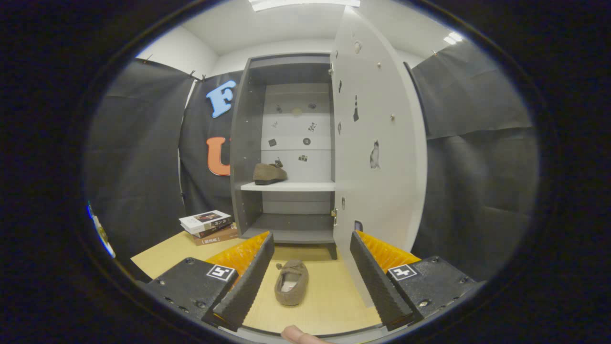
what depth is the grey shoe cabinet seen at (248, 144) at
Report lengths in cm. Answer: Around 58.5 cm
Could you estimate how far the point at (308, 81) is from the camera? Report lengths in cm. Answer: Around 70.1 cm
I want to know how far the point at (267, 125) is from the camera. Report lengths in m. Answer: Around 0.747 m
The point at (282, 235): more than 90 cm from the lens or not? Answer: No
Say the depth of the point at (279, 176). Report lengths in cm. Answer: Around 65.0 cm
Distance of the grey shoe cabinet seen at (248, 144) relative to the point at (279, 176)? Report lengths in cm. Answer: Around 20.5 cm
